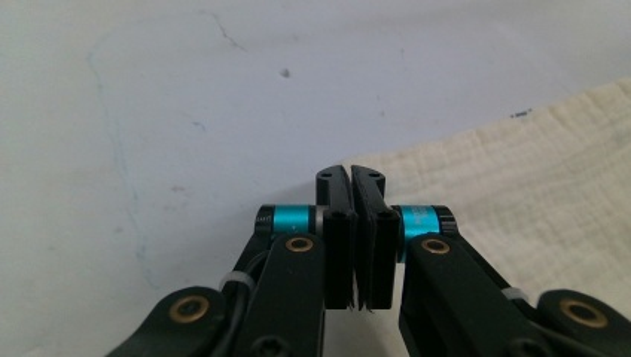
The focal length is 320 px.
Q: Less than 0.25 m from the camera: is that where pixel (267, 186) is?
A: yes
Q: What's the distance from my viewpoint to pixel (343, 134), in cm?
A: 16.8 cm
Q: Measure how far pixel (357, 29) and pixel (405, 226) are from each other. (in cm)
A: 17.8 cm
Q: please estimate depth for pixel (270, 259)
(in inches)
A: 2.6 in
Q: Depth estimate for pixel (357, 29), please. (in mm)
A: 219 mm
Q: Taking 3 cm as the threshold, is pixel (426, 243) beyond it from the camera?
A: yes
